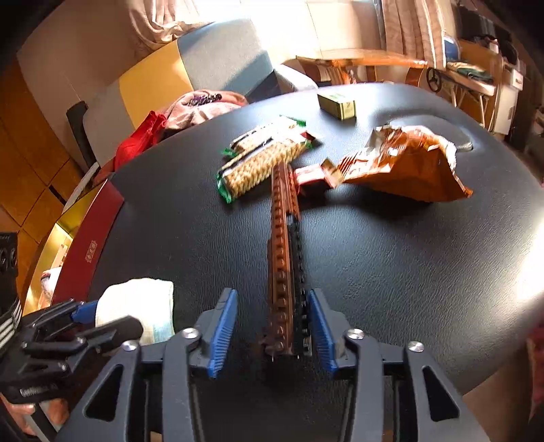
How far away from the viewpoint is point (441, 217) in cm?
13.8

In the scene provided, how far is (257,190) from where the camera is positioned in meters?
0.22

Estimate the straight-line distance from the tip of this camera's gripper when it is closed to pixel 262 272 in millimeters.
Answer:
33

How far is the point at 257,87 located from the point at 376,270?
37.98 inches

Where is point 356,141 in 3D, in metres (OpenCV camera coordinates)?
(0.108, -0.124, 0.230)

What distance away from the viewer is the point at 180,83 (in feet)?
2.33

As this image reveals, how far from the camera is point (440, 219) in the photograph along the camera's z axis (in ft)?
0.45

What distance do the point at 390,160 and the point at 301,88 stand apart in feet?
1.60

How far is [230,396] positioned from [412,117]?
16.76 inches

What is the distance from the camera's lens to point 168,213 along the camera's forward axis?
242mm

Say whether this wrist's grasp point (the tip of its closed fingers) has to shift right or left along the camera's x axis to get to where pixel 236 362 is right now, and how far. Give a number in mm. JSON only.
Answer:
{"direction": "left", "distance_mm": 24}

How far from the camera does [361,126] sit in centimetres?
24.8

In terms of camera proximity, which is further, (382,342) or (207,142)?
(207,142)

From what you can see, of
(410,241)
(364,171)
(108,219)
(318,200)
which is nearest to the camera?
(410,241)

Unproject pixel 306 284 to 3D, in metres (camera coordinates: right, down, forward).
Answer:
(0.025, 0.032, 0.144)

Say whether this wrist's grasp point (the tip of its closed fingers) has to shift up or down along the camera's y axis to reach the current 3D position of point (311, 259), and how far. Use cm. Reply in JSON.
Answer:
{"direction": "up", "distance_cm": 2.1}

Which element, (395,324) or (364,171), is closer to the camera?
(395,324)

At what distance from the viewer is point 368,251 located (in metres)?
0.14

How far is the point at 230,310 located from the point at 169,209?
0.652 feet

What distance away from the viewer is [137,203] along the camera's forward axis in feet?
0.95

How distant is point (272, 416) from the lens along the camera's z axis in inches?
3.76

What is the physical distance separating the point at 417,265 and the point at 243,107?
46.3cm

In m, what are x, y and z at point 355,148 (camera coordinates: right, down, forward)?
(0.102, -0.109, 0.221)

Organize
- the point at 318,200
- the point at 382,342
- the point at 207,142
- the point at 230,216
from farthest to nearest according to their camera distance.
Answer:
the point at 207,142
the point at 230,216
the point at 318,200
the point at 382,342

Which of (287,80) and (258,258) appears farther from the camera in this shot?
(287,80)

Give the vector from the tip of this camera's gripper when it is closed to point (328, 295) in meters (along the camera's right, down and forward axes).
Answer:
(0.038, 0.002, 0.005)

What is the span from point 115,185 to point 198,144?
252 mm
